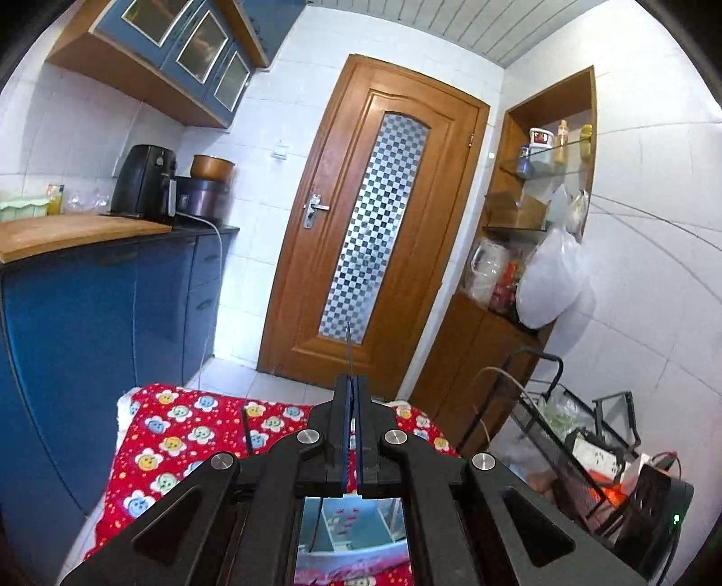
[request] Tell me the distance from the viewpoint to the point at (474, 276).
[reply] roughly 123 cm
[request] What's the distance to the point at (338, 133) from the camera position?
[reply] roughly 121 cm
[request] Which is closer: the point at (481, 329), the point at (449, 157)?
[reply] the point at (481, 329)
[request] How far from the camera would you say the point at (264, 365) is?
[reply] roughly 155 cm
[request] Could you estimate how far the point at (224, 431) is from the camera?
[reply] roughly 37 cm
